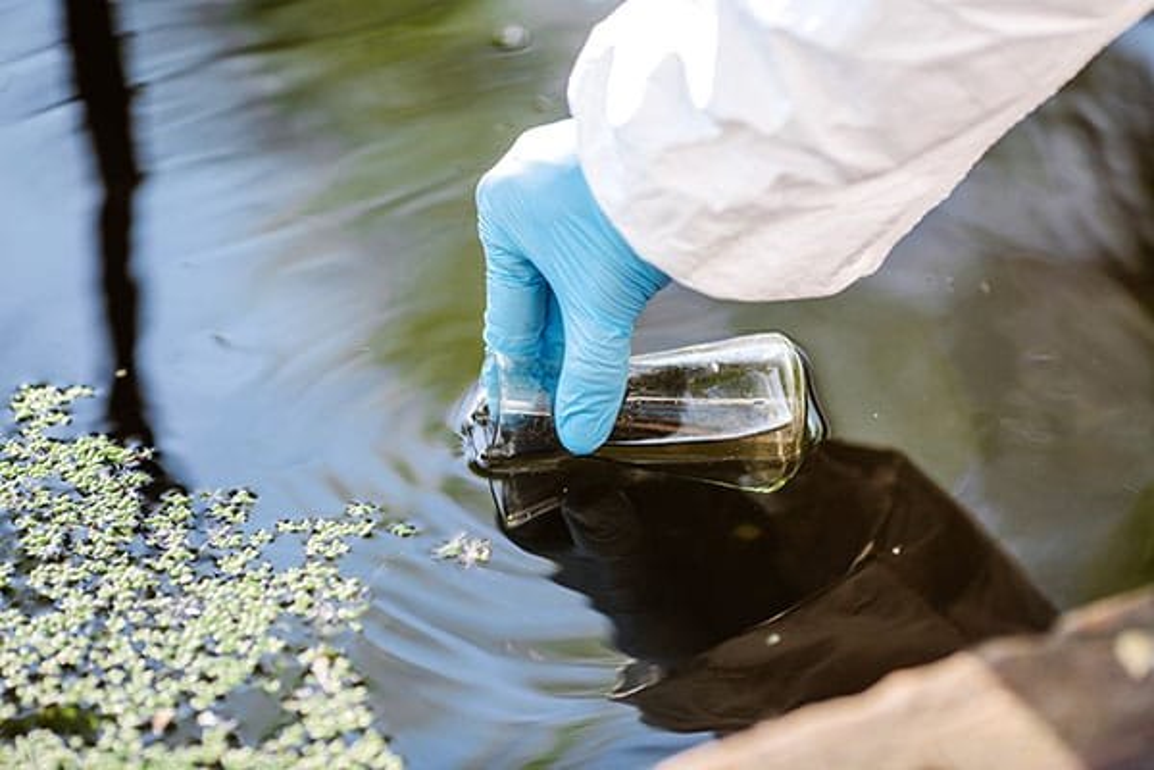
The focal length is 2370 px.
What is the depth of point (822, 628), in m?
0.84
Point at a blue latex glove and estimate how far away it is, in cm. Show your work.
Position in the image: (558, 280)
Edge pixels: (524, 133), (597, 445)
Size in the image = √((597 - 524)² + (445 - 133)²) = 320 px
Actual size ≈ 11.5 cm
Depth = focal length · actual size / size in the image = 2370 · 11.5 / 320 = 85.2 cm
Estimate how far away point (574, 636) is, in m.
0.83
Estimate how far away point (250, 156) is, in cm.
101.8
